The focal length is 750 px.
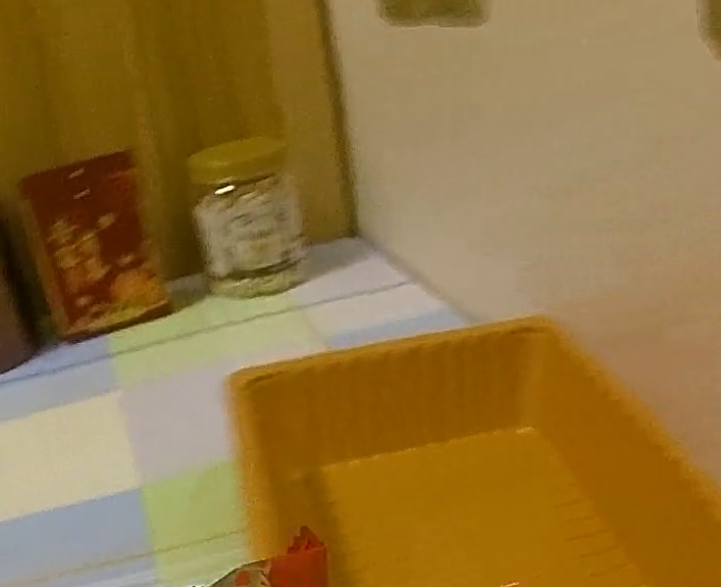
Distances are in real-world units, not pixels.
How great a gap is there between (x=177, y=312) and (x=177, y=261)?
9.0 centimetres

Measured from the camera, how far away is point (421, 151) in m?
0.661

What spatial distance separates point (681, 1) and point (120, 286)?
533mm

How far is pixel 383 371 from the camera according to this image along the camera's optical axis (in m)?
0.460

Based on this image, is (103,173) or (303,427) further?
(103,173)

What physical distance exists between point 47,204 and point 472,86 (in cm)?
37.0

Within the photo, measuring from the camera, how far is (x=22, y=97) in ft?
2.235

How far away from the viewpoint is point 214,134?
0.768m

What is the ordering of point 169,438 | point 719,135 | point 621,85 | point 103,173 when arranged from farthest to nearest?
point 103,173
point 169,438
point 621,85
point 719,135

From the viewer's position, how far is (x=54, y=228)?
2.112ft

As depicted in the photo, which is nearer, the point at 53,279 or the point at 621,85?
the point at 621,85

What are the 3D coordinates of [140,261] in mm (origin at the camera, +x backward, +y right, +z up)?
(-685, -200, 33)

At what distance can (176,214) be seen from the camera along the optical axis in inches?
30.67

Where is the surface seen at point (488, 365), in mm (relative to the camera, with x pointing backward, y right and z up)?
(-472, 80, -43)

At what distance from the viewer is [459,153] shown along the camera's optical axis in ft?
1.963

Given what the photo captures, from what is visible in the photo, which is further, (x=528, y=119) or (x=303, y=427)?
(x=528, y=119)

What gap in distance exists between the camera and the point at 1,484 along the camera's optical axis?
484 mm

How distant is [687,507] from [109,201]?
0.532 m

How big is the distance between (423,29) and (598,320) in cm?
27.6

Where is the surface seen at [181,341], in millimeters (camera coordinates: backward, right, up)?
(-663, -158, -41)

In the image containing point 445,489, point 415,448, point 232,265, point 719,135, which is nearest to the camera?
point 719,135

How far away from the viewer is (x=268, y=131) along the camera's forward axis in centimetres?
78.9

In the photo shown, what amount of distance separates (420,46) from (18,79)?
37.8 cm
